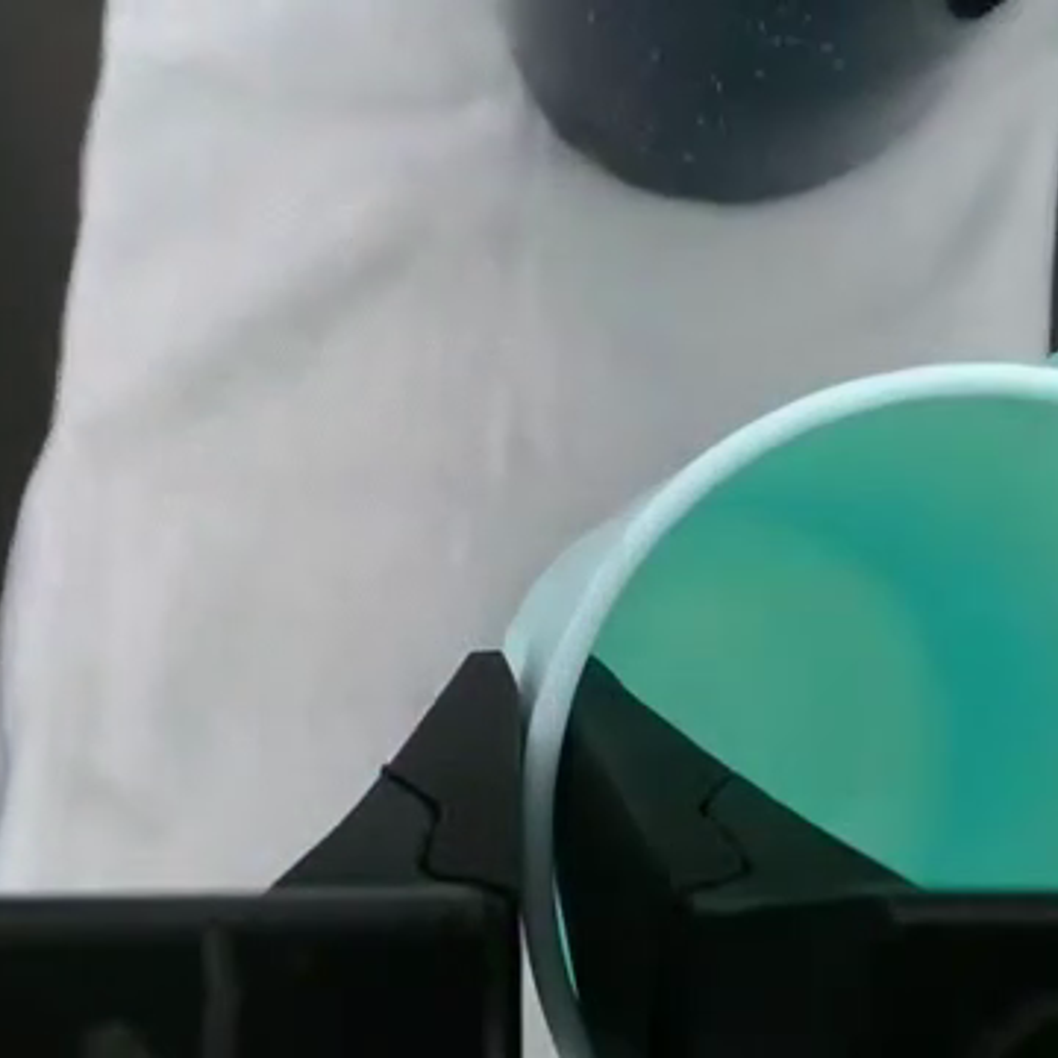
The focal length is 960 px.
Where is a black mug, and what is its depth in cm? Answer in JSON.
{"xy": [724, 98], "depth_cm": 15.8}
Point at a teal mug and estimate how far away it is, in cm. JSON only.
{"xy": [985, 601], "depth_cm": 12.4}
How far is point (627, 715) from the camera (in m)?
0.088
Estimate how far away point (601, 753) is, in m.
0.079
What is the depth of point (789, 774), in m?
0.137
